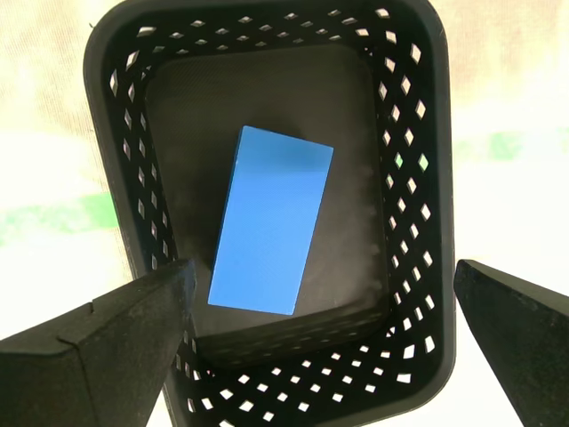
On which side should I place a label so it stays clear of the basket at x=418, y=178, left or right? Left.
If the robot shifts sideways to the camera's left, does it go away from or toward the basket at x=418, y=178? Away from.
